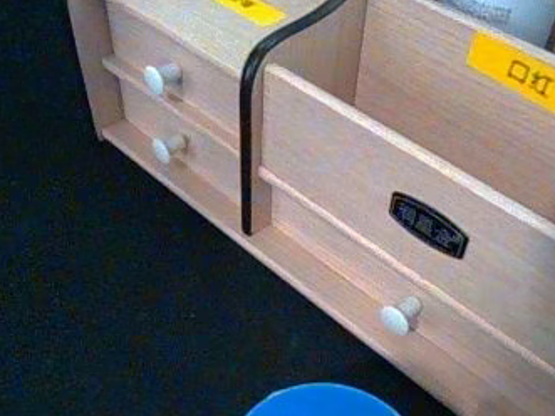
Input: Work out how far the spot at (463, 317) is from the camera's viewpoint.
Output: It's 22.7 centimeters away.
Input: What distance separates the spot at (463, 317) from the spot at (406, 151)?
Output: Straight line: 6.5 centimeters.
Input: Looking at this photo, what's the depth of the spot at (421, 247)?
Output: 22.0 centimeters from the camera.
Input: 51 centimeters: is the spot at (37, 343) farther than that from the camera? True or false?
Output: false
